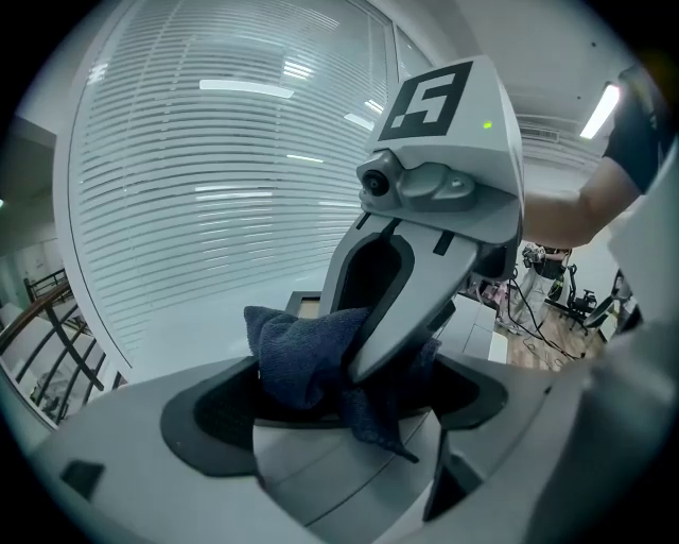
| depth of the surface at (335, 265) | 13.4 centimetres |
| 3D distance between the surface at (295, 203) and the surface at (398, 315) | 43.4 centimetres |
| the surface at (243, 302) z distance from camera | 37.8 centimetres |
| the surface at (380, 238) ↔ the surface at (243, 302) distance | 40.2 centimetres |
| the surface at (406, 278) camera range | 9.6 centimetres |
